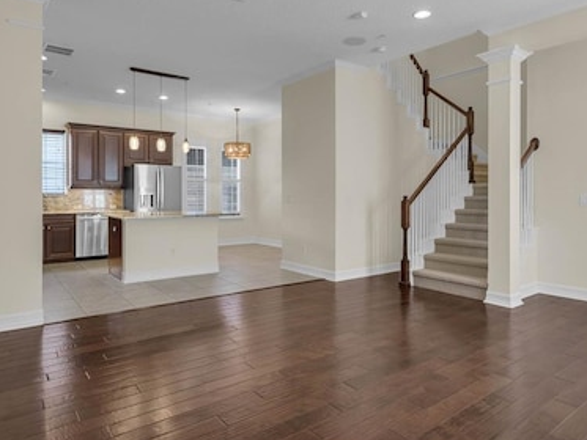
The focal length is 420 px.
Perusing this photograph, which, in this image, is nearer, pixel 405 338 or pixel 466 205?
pixel 405 338

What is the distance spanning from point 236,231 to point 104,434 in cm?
798

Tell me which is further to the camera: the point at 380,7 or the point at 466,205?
the point at 466,205

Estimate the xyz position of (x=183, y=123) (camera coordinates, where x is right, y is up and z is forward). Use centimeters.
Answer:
(-247, 221, 929)

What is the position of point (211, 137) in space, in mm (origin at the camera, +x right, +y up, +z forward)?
(-1912, 1976, 9708)

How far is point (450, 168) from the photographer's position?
5933 mm

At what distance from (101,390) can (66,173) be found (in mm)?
6359

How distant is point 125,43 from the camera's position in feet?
16.2

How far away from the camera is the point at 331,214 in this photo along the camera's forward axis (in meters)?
5.90

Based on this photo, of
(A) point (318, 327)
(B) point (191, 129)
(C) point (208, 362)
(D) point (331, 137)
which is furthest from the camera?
(B) point (191, 129)

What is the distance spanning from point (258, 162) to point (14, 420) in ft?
27.1

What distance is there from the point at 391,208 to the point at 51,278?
510cm

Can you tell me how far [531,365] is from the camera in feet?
9.83

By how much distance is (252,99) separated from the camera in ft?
26.1

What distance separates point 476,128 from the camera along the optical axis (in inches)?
281

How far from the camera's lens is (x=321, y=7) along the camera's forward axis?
12.9 ft

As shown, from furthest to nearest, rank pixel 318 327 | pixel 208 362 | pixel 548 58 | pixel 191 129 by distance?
pixel 191 129 > pixel 548 58 > pixel 318 327 > pixel 208 362

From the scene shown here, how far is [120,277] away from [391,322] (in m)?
3.85

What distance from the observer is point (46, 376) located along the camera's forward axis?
290cm

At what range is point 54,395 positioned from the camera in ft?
8.65

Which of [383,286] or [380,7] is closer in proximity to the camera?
[380,7]

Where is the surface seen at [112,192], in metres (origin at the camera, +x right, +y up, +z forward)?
(-3.71, 0.60, 8.60)

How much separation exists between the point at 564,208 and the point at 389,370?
322cm
